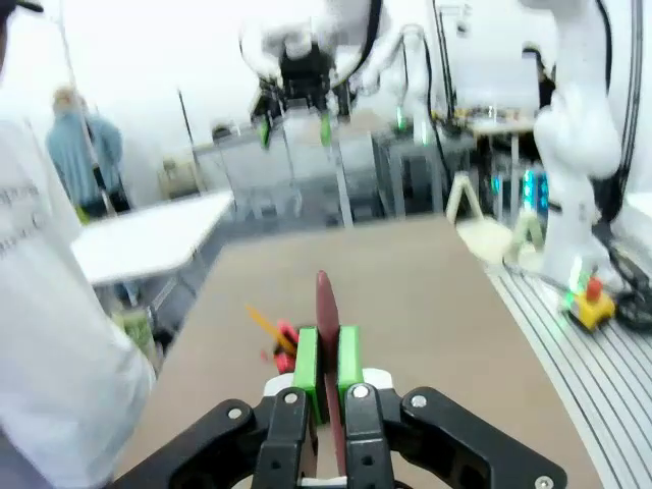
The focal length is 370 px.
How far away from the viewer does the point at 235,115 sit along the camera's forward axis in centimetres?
392.3

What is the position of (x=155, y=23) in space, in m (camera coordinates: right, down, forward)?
(-2.008, -2.652, 3.359)

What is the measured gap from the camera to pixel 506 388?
43.5 cm

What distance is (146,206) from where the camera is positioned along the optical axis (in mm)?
4420

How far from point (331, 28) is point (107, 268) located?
0.95 m

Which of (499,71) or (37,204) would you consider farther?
(499,71)

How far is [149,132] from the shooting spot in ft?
13.05

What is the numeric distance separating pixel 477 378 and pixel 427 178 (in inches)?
100.90

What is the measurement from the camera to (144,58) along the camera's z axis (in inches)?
139.83

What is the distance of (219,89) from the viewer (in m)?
3.77

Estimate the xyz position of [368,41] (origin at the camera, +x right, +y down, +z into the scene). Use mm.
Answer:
(61, -334, 515)

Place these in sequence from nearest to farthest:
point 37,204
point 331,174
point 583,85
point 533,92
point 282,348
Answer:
point 282,348
point 37,204
point 583,85
point 533,92
point 331,174

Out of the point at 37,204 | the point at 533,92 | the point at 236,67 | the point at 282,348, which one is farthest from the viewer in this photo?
the point at 236,67

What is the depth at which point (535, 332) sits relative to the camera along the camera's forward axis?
2.239ft

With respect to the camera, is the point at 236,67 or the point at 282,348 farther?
the point at 236,67

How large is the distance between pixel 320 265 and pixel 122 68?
4343 millimetres

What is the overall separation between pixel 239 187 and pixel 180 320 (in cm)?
230.9

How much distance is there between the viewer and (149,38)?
3.44 m

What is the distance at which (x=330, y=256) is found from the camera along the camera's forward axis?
841 mm

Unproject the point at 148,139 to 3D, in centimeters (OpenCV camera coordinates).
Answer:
(-221.3, -140.1, 400.8)

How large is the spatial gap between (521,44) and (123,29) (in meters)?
4.66

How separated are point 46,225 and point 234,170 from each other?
3.87 metres

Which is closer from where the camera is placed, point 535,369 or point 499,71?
point 535,369
